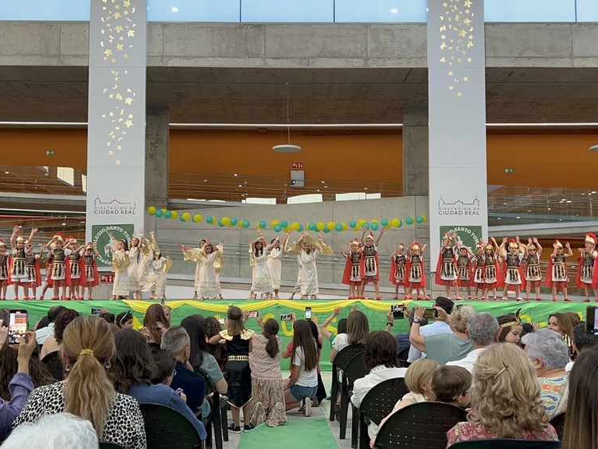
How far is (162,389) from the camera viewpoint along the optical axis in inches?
121

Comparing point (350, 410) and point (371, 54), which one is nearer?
point (350, 410)

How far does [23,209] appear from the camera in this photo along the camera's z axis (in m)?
22.2

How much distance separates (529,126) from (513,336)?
2033 cm

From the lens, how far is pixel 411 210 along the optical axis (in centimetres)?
1814

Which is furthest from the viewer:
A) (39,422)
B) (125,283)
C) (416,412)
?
(125,283)

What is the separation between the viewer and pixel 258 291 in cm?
1371

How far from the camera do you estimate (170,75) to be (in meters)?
16.4

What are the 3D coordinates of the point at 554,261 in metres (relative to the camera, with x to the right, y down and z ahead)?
(5.39, 0.77, 14.04)

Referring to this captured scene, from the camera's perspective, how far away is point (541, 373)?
9.77ft

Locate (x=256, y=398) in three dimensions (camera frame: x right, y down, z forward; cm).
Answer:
(-39, 157, 593)

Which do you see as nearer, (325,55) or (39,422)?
(39,422)

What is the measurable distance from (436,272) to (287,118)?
7814mm

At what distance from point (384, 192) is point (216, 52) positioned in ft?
24.4

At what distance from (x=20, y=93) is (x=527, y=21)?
13295mm

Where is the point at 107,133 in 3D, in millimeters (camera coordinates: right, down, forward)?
(-4161, -1976, 14165)

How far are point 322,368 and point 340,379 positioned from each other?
4206mm

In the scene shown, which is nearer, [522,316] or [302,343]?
[302,343]

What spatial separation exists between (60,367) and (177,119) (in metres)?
18.0

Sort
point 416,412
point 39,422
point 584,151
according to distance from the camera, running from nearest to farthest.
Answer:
point 39,422
point 416,412
point 584,151

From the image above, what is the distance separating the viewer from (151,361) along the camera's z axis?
3.05 metres

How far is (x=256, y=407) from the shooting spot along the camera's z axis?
593 centimetres

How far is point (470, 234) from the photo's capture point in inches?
561
